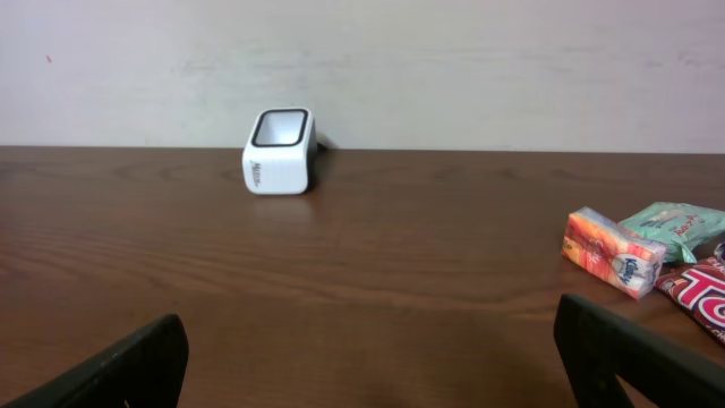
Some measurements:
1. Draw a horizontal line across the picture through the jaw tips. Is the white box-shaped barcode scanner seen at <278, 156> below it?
Nope.
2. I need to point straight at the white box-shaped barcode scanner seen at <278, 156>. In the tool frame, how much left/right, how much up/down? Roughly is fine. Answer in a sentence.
You'd move 10 centimeters to the left and 7 centimeters down.
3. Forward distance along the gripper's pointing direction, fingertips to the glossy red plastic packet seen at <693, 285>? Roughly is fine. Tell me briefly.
Roughly 17 centimeters ahead of the tips.
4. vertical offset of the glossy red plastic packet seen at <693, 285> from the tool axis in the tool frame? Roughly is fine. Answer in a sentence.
The gripper's vertical error to the glossy red plastic packet seen at <693, 285>, expressed in its own frame, is 11 centimeters down.
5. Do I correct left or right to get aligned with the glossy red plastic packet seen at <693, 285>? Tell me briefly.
My answer: right.
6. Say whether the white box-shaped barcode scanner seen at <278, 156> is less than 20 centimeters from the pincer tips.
nope
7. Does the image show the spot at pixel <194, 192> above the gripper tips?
Yep.
